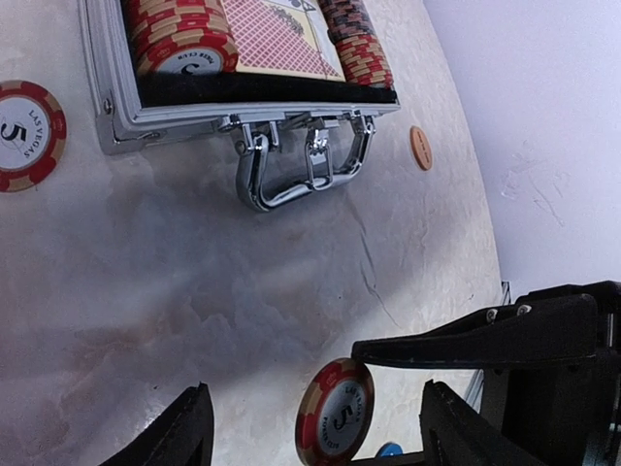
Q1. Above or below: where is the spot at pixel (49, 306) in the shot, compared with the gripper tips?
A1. above

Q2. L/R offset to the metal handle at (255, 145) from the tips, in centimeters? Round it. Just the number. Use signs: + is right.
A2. -2

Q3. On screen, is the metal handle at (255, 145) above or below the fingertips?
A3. above

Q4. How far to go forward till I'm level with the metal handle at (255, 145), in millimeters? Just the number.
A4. 72

